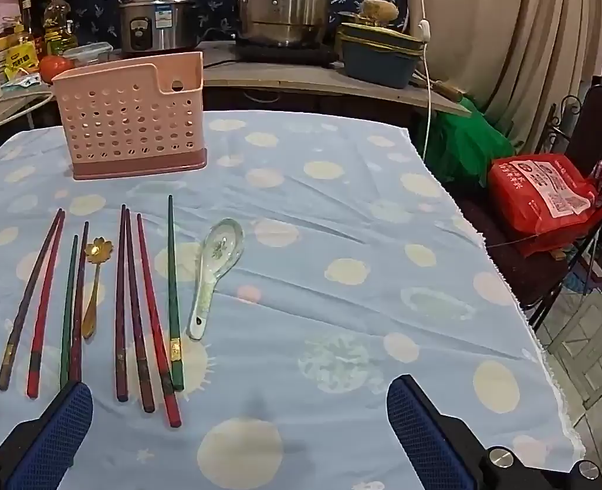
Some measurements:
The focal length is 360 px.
1. Checking: how far is the spot at pixel x=145, y=400 from my camera right now? Measure in metres.
0.204m or so.
2. Check the photo: how much farther is the blue planet-print cloth @ x=357, y=263 than the small gold flower-shaped spoon @ x=94, y=287? Measure in metres.
Just about 0.061m.
3. What's the range from the camera to the white ceramic spoon @ x=216, y=275? Measure in metres.
It's about 0.306m away.
4. Camera distance of the red bag @ x=544, y=193? Measure in metres.
Maybe 0.870m.
5. how far away is the pink perforated utensil holder @ x=134, y=116 from the camera in this shot
Measure in metres.
Roughly 0.388m from the viewpoint.
6. From where this photo was taken, how far away is the spot at pixel x=297, y=175? Measure in metres.
The depth is 0.458m.
7. Give the depth of the spot at pixel x=505, y=140 relative to the camera. Measure in metres.
Around 1.093m.
8. How much farther off is the spot at pixel x=279, y=202 than the spot at pixel x=546, y=375? Measure in metres.
My estimate is 0.143m.
